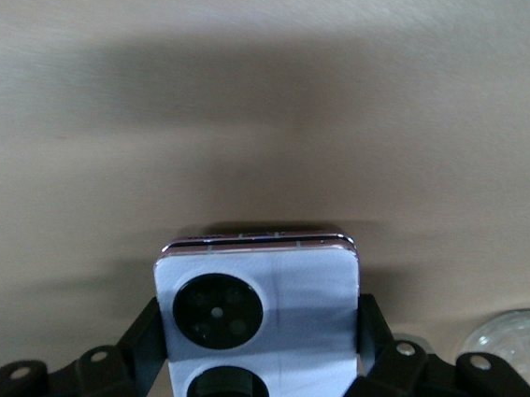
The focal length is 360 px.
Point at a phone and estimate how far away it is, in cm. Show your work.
Position in the image: (256, 317)
Edge pixels: (162, 313), (356, 313)
Apparent span = 356 − 162 = 194 px
Physical span ≈ 7.1 cm
Depth = focal length × physical span ÷ apparent span = 360 × 7.1 ÷ 194 = 13.2 cm
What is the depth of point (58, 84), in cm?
12.9
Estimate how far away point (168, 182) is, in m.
0.140
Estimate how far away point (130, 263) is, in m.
0.153
